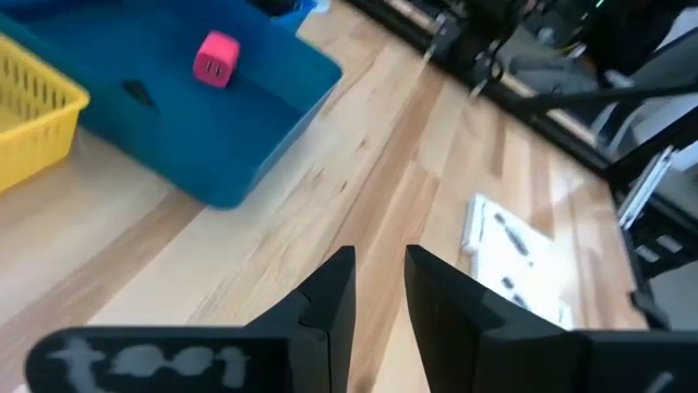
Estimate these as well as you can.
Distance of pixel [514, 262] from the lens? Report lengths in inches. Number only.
14.9
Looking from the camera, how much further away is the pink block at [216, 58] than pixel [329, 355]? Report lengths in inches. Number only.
10.8
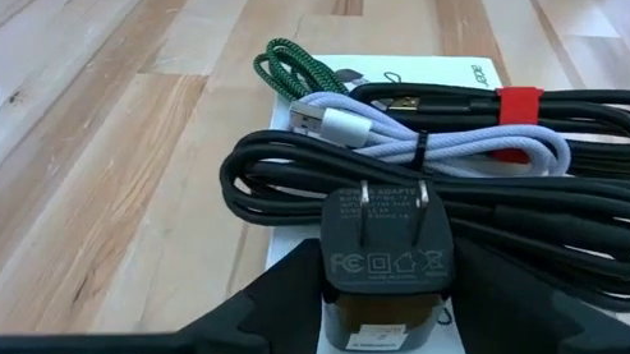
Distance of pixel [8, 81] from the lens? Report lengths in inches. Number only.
10.0
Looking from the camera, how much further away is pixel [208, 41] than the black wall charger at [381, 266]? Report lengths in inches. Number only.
7.3
